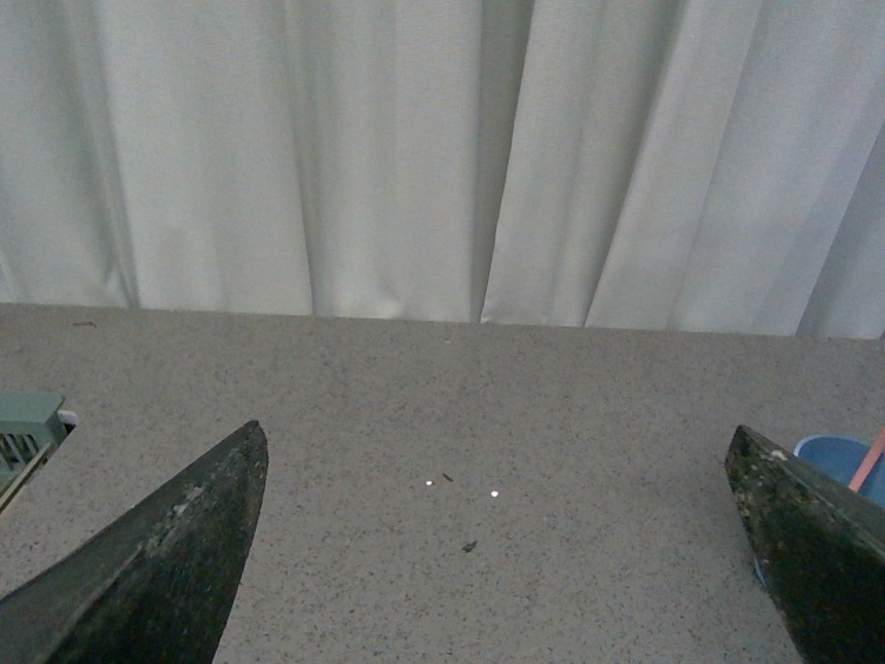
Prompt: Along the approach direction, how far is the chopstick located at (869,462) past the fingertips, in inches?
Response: 7.5 in

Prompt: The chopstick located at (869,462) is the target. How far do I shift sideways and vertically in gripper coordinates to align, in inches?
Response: right: 10.6 in / down: 7.1 in

